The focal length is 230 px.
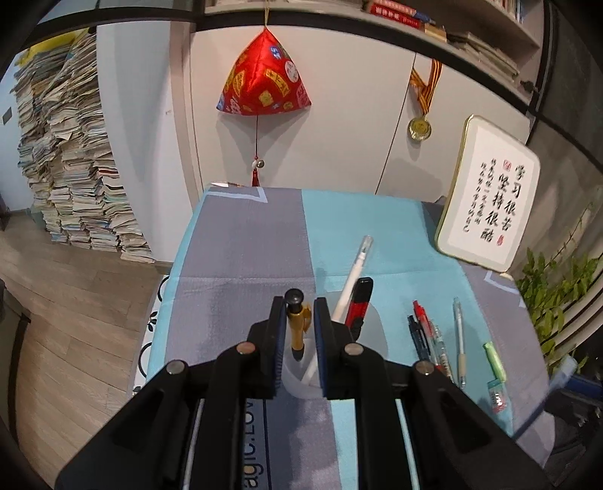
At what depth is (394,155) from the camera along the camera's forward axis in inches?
22.54

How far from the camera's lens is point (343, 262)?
30.6cm

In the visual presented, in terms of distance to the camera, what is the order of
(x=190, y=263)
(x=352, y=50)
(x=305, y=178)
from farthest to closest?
(x=305, y=178), (x=352, y=50), (x=190, y=263)

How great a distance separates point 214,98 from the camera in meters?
0.440

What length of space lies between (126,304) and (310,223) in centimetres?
84.9

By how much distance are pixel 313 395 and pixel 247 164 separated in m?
0.565

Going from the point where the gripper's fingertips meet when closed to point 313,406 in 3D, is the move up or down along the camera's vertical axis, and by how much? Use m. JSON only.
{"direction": "down", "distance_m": 0.117}

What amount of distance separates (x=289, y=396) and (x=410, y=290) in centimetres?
20.5

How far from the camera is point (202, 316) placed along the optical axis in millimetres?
229

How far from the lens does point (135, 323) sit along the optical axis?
66.8 cm

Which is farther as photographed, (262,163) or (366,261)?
(262,163)

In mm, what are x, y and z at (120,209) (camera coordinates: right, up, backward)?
(-712, 142, -688)

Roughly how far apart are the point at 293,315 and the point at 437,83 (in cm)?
63.3

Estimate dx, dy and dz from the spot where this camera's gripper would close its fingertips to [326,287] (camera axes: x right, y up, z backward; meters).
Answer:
(0.029, -0.015, -0.146)

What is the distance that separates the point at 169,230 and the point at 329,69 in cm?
66.5

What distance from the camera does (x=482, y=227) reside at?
0.305 m

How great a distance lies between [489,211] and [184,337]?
1.561ft

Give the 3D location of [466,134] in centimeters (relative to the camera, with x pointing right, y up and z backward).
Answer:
(25.6, 17.4, -26.3)

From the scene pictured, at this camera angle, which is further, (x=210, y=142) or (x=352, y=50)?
(x=210, y=142)

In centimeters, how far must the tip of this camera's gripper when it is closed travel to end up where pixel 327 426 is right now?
14.1

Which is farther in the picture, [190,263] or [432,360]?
[190,263]

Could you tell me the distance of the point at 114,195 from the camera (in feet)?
2.107

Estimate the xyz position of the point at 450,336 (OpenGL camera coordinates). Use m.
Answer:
(0.192, -0.118, -0.239)

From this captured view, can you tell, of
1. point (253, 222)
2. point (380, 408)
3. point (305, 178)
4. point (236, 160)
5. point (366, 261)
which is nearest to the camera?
point (380, 408)

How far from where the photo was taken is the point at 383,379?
0.200ft

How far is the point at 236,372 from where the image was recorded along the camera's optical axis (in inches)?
2.55

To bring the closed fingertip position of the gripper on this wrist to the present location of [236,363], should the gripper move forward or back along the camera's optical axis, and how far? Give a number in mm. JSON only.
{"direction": "back", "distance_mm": 61}
